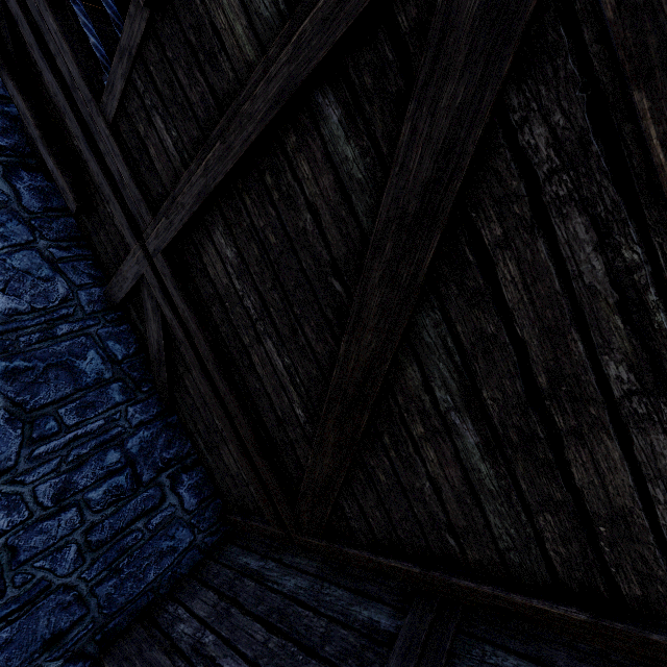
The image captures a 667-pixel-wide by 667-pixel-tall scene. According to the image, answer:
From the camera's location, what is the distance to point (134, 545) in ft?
11.1

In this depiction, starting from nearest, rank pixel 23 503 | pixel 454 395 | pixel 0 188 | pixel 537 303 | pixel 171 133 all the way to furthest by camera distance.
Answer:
pixel 537 303
pixel 454 395
pixel 171 133
pixel 23 503
pixel 0 188

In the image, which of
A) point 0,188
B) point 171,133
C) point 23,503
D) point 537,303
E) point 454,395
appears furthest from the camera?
point 0,188

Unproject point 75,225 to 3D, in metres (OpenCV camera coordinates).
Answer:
(-2.85, -1.19, 3.69)

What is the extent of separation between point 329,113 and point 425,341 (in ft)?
3.68

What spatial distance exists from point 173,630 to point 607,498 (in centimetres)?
352

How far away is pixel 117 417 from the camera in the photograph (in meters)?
3.53

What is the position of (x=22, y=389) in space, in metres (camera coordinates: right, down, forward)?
(-2.87, 0.51, 3.07)

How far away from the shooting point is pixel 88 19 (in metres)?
2.28

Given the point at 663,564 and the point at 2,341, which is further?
the point at 2,341

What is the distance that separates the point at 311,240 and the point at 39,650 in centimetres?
402

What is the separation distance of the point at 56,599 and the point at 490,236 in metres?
4.35

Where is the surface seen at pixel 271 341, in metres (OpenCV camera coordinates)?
(-0.43, 0.05, 2.32)

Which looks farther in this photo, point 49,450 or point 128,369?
point 128,369

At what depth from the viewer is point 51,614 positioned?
113 inches

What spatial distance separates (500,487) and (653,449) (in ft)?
2.11

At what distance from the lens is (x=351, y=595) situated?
8.09 feet

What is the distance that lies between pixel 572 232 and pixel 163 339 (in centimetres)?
327

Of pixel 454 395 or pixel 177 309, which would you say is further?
pixel 177 309

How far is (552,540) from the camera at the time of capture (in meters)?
1.57

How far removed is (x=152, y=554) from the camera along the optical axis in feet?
11.3

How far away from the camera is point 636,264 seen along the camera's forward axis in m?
1.05

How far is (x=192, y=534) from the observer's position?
375 cm
